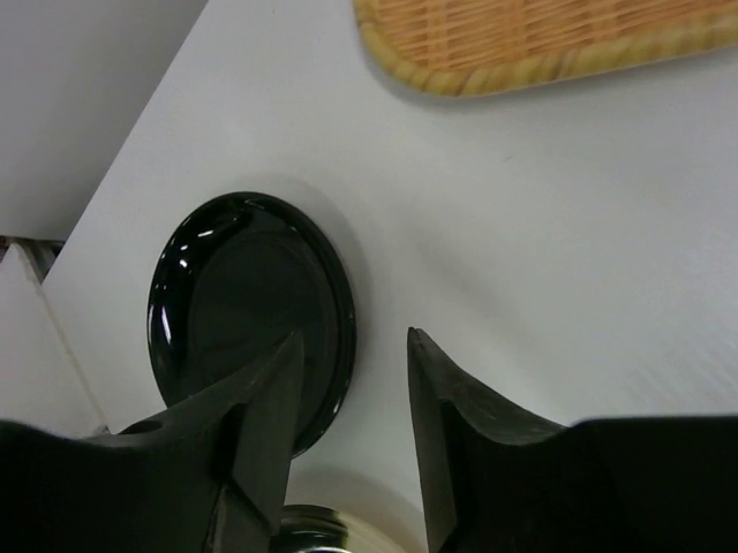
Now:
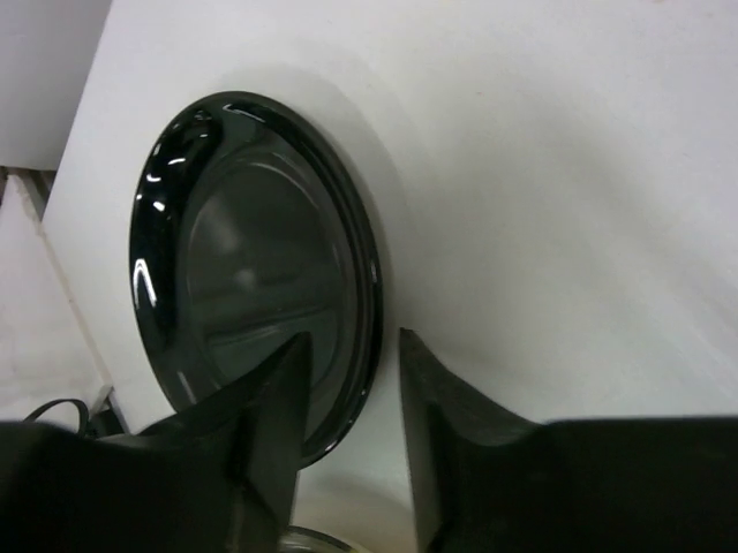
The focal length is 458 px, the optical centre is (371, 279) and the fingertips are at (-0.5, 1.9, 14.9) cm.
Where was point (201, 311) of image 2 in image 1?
[208, 350]
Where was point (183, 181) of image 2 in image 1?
[207, 247]
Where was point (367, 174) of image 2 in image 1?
[341, 246]
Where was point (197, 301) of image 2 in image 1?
[208, 343]
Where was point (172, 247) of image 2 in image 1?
[189, 295]
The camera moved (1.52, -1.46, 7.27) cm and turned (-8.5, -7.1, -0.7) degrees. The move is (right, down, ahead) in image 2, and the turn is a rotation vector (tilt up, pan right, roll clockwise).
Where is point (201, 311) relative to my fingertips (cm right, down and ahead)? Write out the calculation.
Same point in image 1: (208, 350)
Lens distortion: small
Corrected for the turn = (208, 350) rotated by (8.5, 7.1, 0.7) degrees = (271, 279)
Disparity in x = 271 - 201 = 70 px
Pixels from centre = 271 - 371 = -100 px
Depth = (focal length * move right - pixels from centre * move ahead) / disparity = (458 * 1.52 - (-100) * 7.27) / 70 = (696.16 - (-727)) / 70 = 1423.16 / 70 = 20.3 cm
Right of the camera = (x - centre x) * depth / focal length = (201 - 371) * 20.3 / 458 = -7.5 cm
Down from the camera = (y - centre y) * depth / focal length = (311 - 279) * 20.3 / 458 = 1.4 cm
Offset = (right, down, depth) - fingertips = (-7.5, 1.4, 20.3) - (-0.5, 1.9, 14.9) = (-7.0, -0.5, 5.4) cm
Would closing now pinch that exact spot? no
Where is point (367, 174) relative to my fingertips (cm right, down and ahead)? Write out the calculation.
Same point in image 1: (341, 246)
Lens distortion: small
Corrected for the turn = (341, 246) rotated by (8.5, 7.1, 0.7) degrees = (399, 176)
Disparity in x = 399 - 367 = 32 px
Pixels from centre = 399 - 371 = 28 px
Depth = (focal length * move right - pixels from centre * move ahead) / disparity = (458 * 1.52 - 28 * 7.27) / 32 = (696.16 - 203.56) / 32 = 492.6 / 32 = 15.4 cm
Right of the camera = (x - centre x) * depth / focal length = (367 - 371) * 15.4 / 458 = -0.1 cm
Down from the camera = (y - centre y) * depth / focal length = (174 - 279) * 15.4 / 458 = -3.5 cm
Offset = (right, down, depth) - fingertips = (-0.1, -3.5, 15.4) - (-0.5, 1.9, 14.9) = (0.4, -5.4, 0.5) cm
Would closing now pinch that exact spot? no
